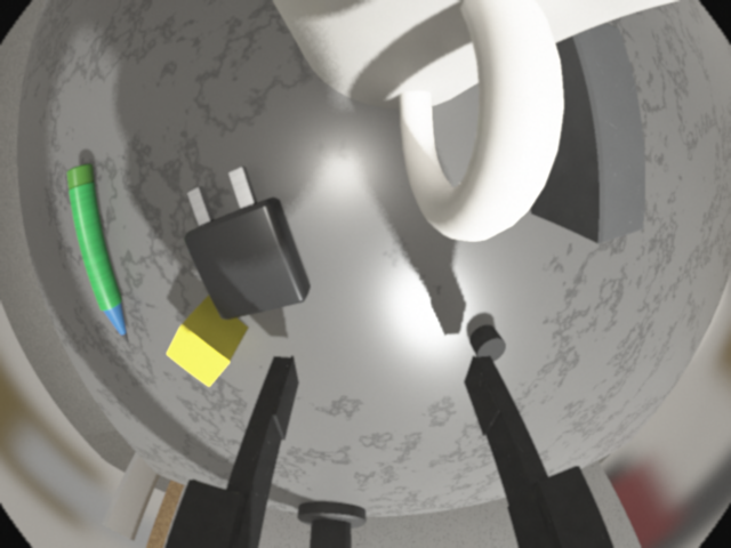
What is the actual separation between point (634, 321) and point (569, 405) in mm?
98

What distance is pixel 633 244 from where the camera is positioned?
0.376 feet

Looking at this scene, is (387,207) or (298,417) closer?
(387,207)

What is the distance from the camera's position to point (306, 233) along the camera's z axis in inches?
4.34

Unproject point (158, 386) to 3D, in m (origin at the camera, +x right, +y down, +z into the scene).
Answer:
(-0.163, 0.088, 0.153)

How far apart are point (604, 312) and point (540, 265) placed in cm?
8.6

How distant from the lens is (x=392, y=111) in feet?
0.30

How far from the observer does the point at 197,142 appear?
0.09 metres

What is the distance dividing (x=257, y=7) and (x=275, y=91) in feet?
0.15

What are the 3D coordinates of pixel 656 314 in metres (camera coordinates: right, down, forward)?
(0.274, 0.038, 0.142)

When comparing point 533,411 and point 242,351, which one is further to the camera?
point 533,411

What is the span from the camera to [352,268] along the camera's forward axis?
11.7cm

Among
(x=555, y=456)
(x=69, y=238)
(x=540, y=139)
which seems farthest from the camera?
(x=555, y=456)

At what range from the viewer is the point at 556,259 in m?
0.12

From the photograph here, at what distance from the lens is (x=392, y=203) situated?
4.17 inches

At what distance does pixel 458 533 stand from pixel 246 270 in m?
0.56

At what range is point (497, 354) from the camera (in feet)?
0.41
